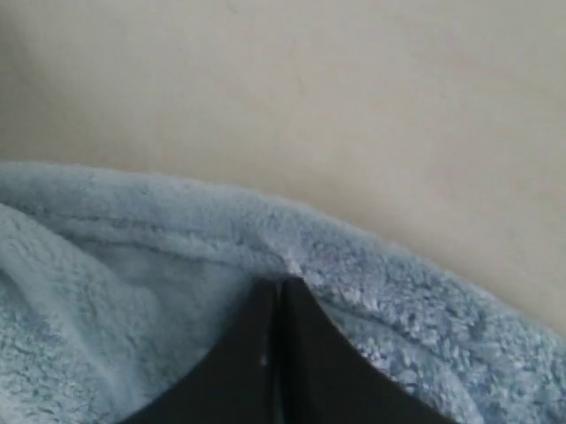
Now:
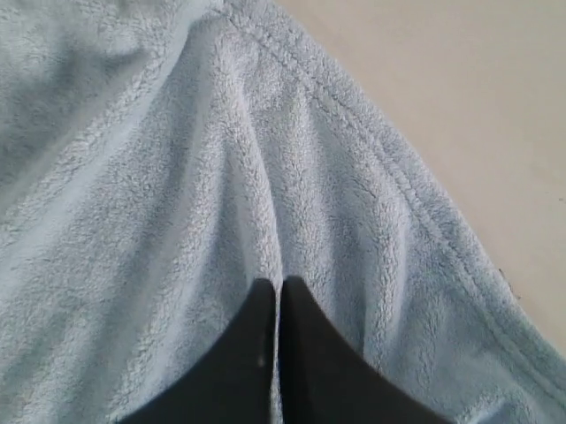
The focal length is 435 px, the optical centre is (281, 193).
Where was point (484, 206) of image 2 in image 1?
out of view
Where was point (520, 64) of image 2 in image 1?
out of view
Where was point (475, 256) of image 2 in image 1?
out of view
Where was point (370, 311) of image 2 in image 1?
out of view
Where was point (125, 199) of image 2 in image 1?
out of view
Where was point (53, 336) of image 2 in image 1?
out of view
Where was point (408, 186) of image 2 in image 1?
out of view
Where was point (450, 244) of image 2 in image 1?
out of view
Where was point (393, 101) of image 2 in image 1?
out of view
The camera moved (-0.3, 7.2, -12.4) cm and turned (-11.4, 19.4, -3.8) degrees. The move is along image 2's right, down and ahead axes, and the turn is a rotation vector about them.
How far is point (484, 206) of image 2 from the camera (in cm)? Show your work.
Match in image 1: out of view, so can't triangulate
Estimated depth ≈ 26.1 cm
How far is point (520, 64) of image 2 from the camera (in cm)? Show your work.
Match in image 1: out of view, so can't triangulate
Estimated depth ≈ 27.0 cm
